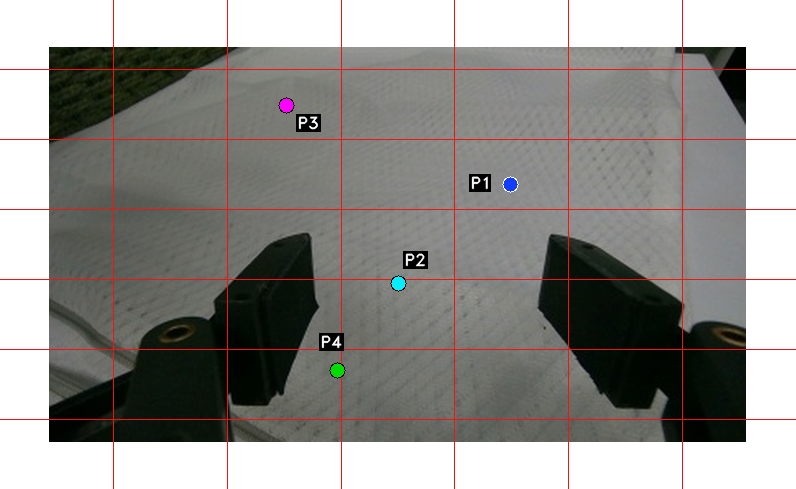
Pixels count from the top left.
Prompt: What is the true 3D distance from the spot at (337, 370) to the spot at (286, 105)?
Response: Around 22.3 cm.

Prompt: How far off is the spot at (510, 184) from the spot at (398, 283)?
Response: approx 8.9 cm

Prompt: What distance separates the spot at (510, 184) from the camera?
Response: About 19.6 cm.

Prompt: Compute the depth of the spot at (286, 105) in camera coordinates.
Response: Its depth is about 27.8 cm.

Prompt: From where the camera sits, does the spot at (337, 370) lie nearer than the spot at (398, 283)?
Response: yes

